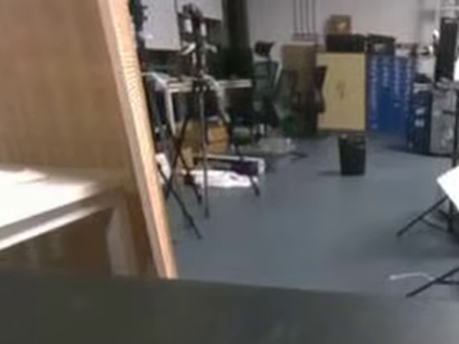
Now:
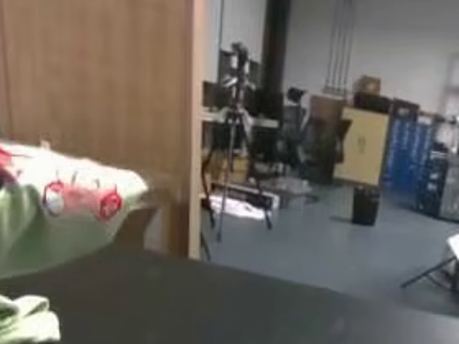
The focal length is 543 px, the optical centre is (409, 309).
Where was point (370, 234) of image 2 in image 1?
[361, 184]
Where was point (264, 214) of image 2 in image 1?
[250, 181]
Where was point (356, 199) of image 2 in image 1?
[342, 150]
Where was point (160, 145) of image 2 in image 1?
[105, 139]
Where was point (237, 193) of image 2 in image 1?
[221, 163]
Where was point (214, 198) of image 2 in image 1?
[197, 172]
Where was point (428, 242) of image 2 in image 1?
[420, 184]
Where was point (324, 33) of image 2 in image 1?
out of view
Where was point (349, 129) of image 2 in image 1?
[326, 75]
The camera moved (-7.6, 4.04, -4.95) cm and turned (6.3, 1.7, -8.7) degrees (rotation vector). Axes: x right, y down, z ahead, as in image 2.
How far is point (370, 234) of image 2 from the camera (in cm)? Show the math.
Same point in image 1: (361, 184)
Lens distortion: small
Corrected for the turn = (361, 184) rotated by (-6.3, -1.7, 8.7) degrees = (361, 238)
Disparity in x = 361 - 370 = -9 px, too small to triangulate
Depth by eye ≈ 491.1 cm
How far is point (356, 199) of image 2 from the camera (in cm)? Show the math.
Same point in image 1: (342, 150)
Lens distortion: small
Corrected for the turn = (342, 150) rotated by (-6.3, -1.7, 8.7) degrees = (347, 203)
Disparity in x = 347 - 356 = -9 px, too small to triangulate
Depth by eye ≈ 530.6 cm
